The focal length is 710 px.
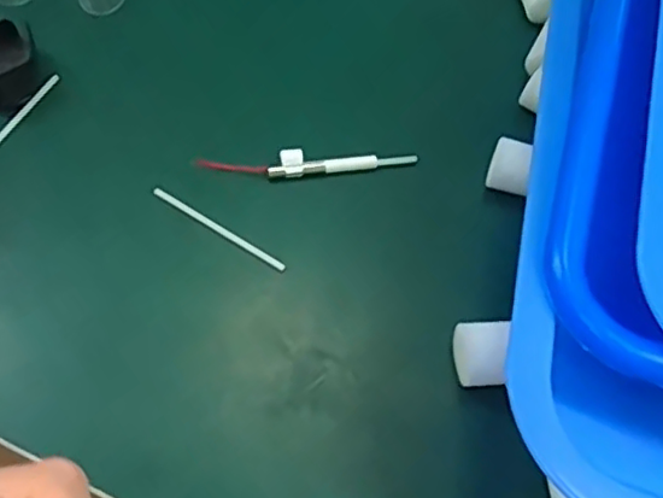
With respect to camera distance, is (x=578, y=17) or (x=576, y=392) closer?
(x=576, y=392)

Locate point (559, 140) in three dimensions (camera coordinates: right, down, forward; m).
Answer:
(0.073, -0.035, 0.228)

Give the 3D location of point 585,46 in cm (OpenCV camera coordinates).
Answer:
(8.8, -7.0, 24.8)

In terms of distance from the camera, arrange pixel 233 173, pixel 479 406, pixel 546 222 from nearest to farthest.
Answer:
pixel 546 222
pixel 479 406
pixel 233 173

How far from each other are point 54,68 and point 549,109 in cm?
20.5

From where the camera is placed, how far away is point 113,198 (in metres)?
0.280

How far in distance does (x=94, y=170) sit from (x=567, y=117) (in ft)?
0.597

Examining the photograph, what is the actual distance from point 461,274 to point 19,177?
0.181 m

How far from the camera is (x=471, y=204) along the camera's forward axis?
11.34 inches

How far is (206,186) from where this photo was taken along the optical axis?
28.2 cm

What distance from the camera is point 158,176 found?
277 mm

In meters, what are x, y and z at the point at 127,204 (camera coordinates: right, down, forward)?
(-0.081, -0.018, 0.278)

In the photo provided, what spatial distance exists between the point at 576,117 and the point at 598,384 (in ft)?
0.279

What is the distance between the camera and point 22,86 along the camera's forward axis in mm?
289

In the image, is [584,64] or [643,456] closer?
[643,456]

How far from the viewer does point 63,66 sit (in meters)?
0.306

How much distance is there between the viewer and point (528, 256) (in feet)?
0.689

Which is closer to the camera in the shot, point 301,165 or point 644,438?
point 644,438

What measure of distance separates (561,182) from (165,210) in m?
0.147

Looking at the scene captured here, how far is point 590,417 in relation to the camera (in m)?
0.218

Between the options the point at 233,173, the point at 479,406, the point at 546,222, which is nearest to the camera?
the point at 546,222

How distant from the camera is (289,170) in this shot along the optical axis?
284mm

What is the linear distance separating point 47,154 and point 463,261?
17.4 centimetres
